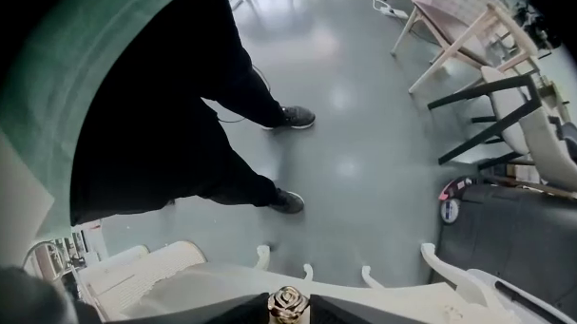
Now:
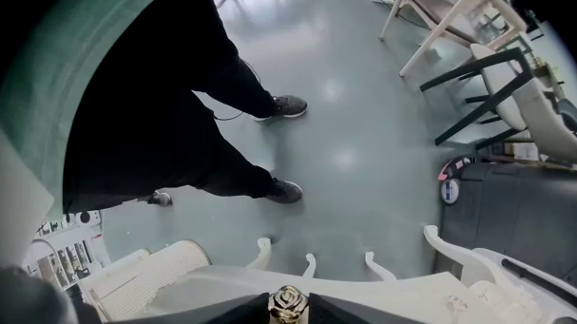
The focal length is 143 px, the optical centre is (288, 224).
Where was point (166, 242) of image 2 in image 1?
[166, 241]
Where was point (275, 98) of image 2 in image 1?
[284, 108]
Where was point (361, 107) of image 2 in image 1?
[368, 122]
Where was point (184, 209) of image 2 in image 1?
[186, 210]
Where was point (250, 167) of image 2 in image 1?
[255, 177]
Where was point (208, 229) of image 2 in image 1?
[208, 232]
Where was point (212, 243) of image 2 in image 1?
[211, 246]
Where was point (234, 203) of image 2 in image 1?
[236, 210]
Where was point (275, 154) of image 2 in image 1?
[280, 164]
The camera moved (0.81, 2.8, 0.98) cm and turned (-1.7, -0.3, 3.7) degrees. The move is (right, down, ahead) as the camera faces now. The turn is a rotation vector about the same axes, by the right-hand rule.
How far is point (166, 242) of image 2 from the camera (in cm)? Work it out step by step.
Match in image 1: (166, 241)
Lens distortion: too large to triangulate
Depth by eye ≈ 96.7 cm
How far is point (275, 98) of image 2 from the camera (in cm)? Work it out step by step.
Match in image 1: (284, 108)
Lens distortion: too large to triangulate
Depth by eye ≈ 53.1 cm
